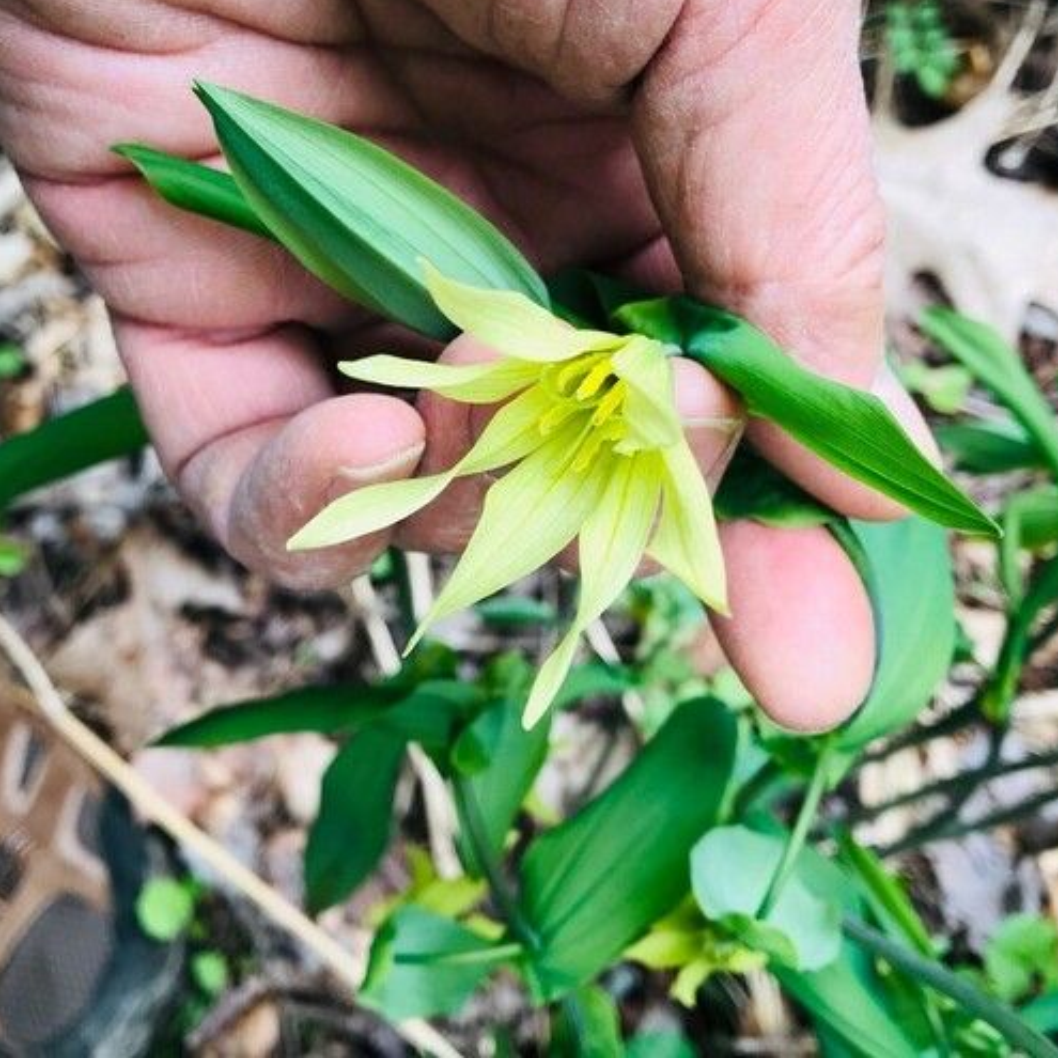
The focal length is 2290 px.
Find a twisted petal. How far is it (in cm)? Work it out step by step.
Location: (603, 563)
Opposite edges: (531, 727), (648, 456)
Span in the image = sqrt((648 - 531)^2 + (727 - 456)^2) = 295 px
Physical span ≈ 2.6 cm
Depth = focal length * physical span / span in the image = 2290 * 2.6 / 295 = 20.2 cm
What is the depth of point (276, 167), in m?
0.201
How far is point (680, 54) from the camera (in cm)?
21.9
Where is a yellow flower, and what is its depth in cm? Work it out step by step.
Location: (554, 458)
Opposite edges: (379, 355), (725, 608)
Span in the image = sqrt((725 - 379)^2 + (608 - 355)^2) = 429 px
Physical span ≈ 3.8 cm
Depth = focal length * physical span / span in the image = 2290 * 3.8 / 429 = 20.3 cm
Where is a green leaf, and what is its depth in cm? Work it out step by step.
Location: (811, 409)
Opposite edges: (640, 302), (994, 533)
Span in the image = sqrt((994 - 640)^2 + (533 - 302)^2) = 423 px
Physical span ≈ 3.6 cm
Depth = focal length * physical span / span in the image = 2290 * 3.6 / 423 = 19.5 cm
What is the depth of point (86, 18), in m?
0.250
